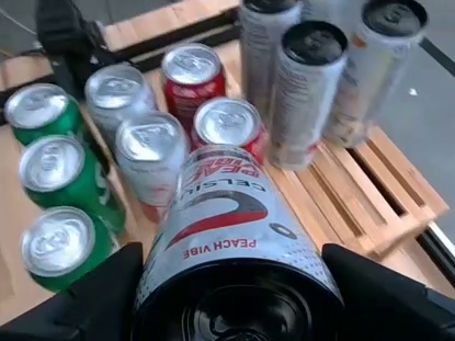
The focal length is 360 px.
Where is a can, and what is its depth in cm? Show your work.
Position in the image: (224, 236)
Edges: (144, 268), (328, 268)
Apparent span = 328 - 144 = 184 px
Actual span ≈ 4.6 cm
Distance from the camera = focal length × actual span / apparent span = 360 × 4.6 / 184 = 9.0 cm
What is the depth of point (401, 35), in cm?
29.2
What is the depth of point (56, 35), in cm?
58.4
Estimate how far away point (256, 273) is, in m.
0.081
